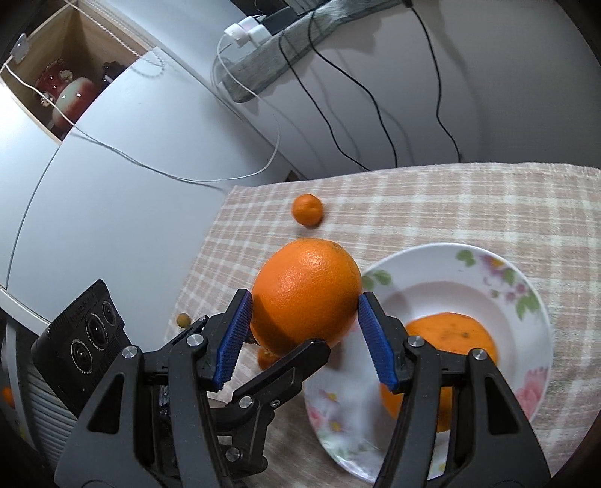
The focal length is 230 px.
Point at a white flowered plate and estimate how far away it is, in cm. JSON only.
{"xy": [418, 282], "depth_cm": 15.4}
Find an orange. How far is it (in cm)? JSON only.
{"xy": [307, 209], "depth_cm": 26.6}
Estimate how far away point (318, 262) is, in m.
0.113
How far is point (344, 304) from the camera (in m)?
0.112
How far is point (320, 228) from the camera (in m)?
0.276
